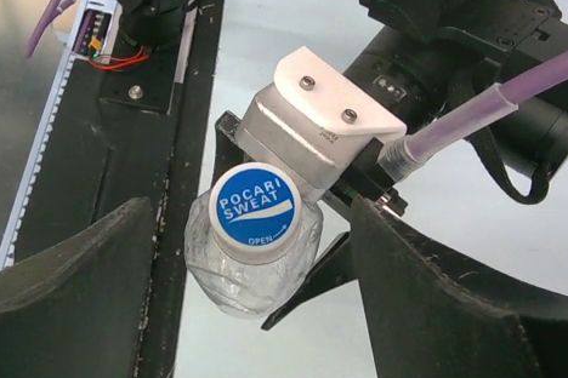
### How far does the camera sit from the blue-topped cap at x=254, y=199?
5.7in

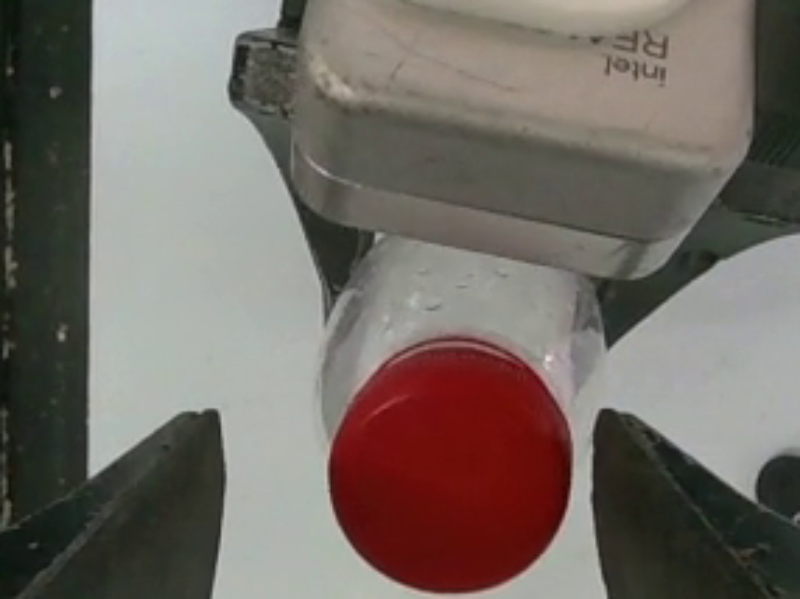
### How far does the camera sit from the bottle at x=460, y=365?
5.4in

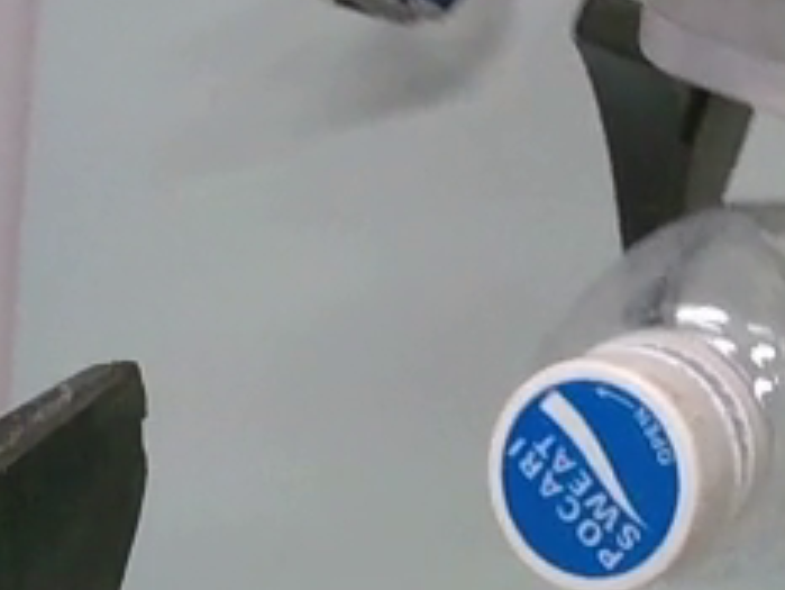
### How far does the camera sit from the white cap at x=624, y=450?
6.3in

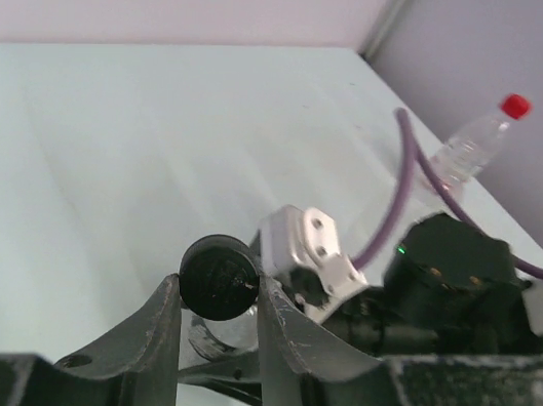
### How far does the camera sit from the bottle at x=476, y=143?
21.0in

